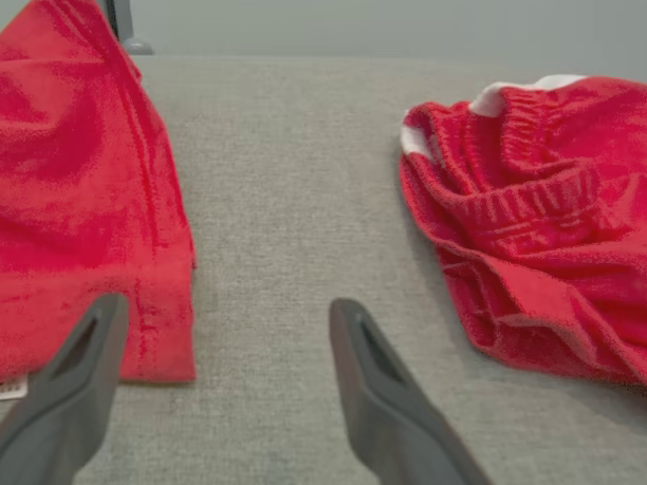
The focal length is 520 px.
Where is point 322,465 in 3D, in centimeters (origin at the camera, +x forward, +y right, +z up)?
(15.3, 0.0, -6.7)

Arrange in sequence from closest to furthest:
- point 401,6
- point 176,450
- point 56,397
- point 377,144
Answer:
point 56,397 < point 176,450 < point 377,144 < point 401,6

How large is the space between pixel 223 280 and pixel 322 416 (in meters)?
0.06

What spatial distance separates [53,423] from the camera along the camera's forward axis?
0.07 meters

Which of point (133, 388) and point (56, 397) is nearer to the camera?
point (56, 397)

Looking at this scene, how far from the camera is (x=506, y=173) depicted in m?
0.22

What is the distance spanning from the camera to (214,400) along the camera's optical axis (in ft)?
0.53

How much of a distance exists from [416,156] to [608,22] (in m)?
0.53

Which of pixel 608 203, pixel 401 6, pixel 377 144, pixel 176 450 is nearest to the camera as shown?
pixel 176 450

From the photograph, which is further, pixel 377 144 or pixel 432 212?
pixel 377 144

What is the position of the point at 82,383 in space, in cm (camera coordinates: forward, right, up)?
(7.5, -3.7, -2.2)

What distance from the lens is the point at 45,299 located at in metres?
0.15

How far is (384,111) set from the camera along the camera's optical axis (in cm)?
30.9

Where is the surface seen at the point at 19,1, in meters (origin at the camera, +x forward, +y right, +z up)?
(0.546, -0.336, 0.271)

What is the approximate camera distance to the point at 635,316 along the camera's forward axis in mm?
184

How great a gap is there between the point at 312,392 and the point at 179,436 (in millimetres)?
46

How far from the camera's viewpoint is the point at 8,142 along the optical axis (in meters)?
0.18

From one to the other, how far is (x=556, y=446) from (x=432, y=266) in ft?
0.26

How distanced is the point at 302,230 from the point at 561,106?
0.381ft

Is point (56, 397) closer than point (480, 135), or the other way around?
point (56, 397)

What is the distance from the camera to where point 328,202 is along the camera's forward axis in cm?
23.8

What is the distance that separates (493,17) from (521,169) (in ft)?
1.63

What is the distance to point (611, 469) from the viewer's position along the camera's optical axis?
0.17m
